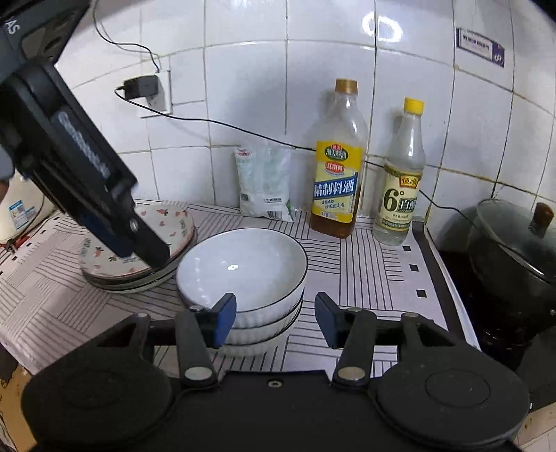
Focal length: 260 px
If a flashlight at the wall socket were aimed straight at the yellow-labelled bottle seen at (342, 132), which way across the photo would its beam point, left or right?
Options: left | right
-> right
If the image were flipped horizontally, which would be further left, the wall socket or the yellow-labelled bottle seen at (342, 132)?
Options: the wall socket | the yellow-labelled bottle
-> the yellow-labelled bottle
